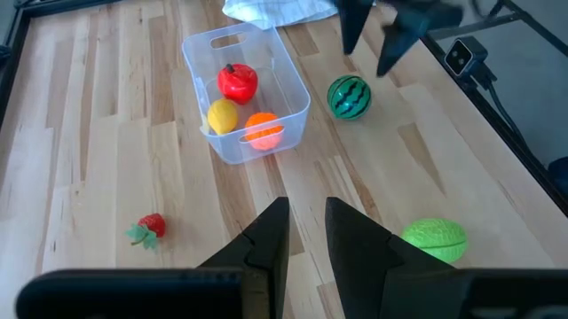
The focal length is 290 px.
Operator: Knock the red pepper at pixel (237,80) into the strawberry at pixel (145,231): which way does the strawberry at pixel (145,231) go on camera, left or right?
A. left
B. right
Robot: A.
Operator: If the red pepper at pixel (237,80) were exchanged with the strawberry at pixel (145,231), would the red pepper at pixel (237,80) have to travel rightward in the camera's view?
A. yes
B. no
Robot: B.
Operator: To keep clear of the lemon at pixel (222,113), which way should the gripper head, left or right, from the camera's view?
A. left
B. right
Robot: B.
